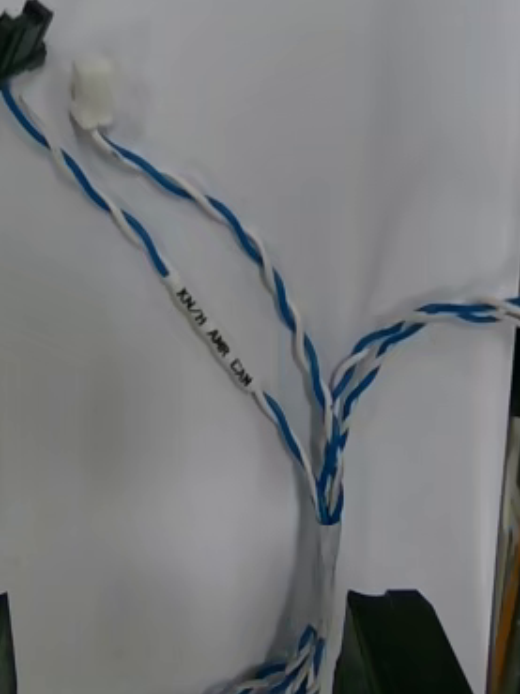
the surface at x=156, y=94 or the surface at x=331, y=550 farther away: surface at x=331, y=550
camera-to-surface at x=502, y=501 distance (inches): 5
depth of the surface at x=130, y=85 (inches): 4
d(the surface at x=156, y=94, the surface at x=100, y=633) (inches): 4
